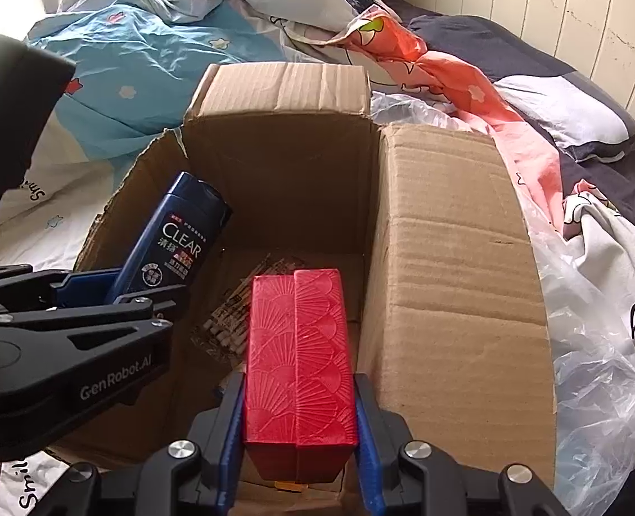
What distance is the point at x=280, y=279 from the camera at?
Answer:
Estimated at 0.131 meters.
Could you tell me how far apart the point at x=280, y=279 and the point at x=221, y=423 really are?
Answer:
Just about 0.062 meters.
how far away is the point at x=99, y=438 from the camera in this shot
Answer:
I'd estimate 0.158 meters.
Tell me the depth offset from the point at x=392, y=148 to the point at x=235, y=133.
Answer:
The point at x=235, y=133 sits 0.049 meters further back.
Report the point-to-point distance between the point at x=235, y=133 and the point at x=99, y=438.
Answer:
About 0.238 meters, straight-line.
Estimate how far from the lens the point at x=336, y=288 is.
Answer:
Approximately 0.127 meters.
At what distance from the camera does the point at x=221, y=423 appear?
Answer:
Estimated at 0.082 meters.
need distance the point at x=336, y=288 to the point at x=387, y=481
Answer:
roughly 0.074 meters
